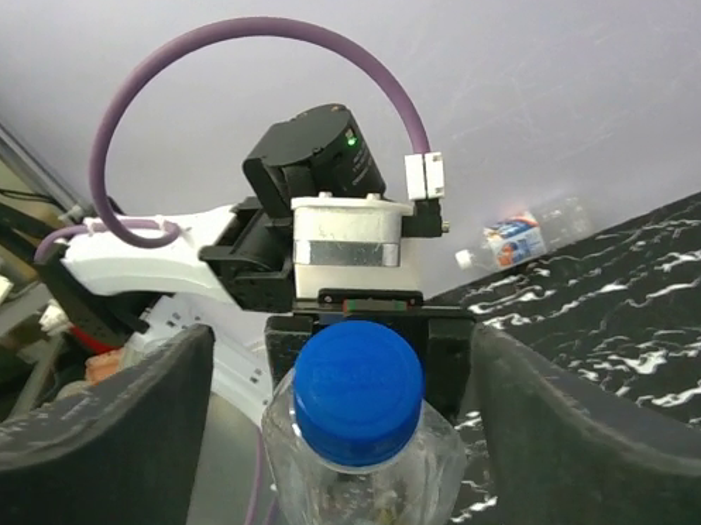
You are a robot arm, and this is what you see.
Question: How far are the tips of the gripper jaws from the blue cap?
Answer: Around 1.0 in to the blue cap.

